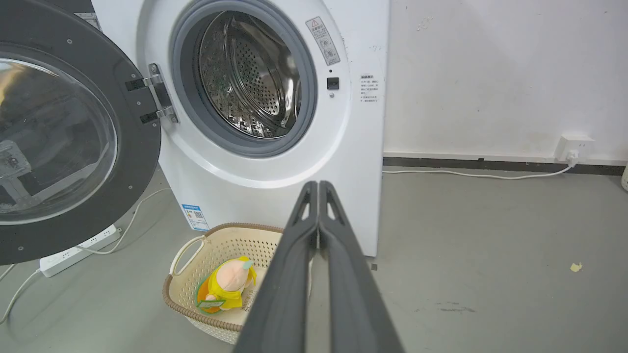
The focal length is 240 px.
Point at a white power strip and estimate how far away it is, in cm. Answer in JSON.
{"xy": [78, 253], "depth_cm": 79.2}
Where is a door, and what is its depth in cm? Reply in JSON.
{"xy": [64, 142], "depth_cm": 41.3}
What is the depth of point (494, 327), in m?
0.497
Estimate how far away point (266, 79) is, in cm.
86.8
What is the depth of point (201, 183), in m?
0.675
